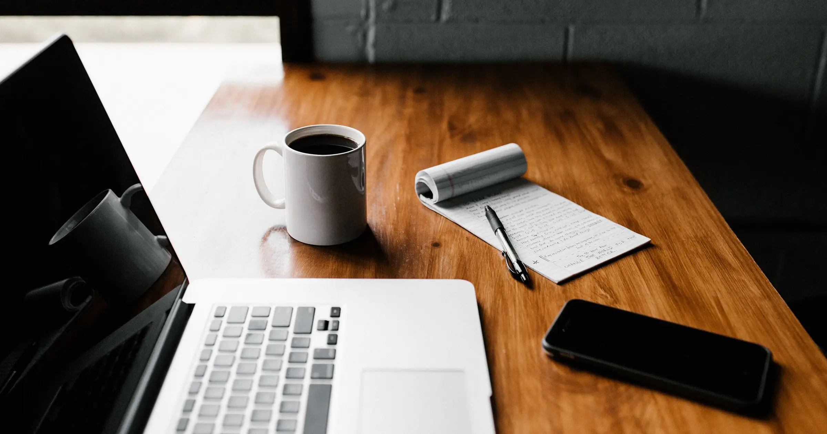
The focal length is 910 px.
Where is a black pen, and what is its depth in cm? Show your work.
Position in the image: (507, 246)
Endpoints: (486, 205), (525, 283)
Size in pixels = sqrt((525 - 486)^2 + (283 - 205)^2) = 87 px
True size: about 6.9 cm
Depth = focal length * true size / size in pixels = 910 * 6.9 / 87 = 72.2 cm
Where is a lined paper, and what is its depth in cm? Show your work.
Position in the image: (540, 226)
Endpoints: (419, 194), (647, 242)
Size in pixels = sqrt((647 - 419)^2 + (242 - 194)^2) = 233 px
True size: about 19.8 cm
Depth = focal length * true size / size in pixels = 910 * 19.8 / 233 = 77.3 cm
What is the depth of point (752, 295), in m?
0.685
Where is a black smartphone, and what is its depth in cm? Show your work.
Position in the image: (662, 355)
Endpoints: (551, 327), (766, 382)
Size in pixels = sqrt((766 - 551)^2 + (382 - 327)^2) = 222 px
True size: about 15.0 cm
Depth = focal length * true size / size in pixels = 910 * 15.0 / 222 = 61.5 cm
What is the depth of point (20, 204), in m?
0.536
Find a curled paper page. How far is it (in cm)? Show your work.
Position in the image: (470, 173)
Endpoints: (416, 190), (524, 156)
Size in pixels = sqrt((524 - 416)^2 + (190 - 156)^2) = 113 px
True size: about 10.4 cm
Depth = focal length * true size / size in pixels = 910 * 10.4 / 113 = 83.8 cm
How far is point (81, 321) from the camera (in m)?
0.560
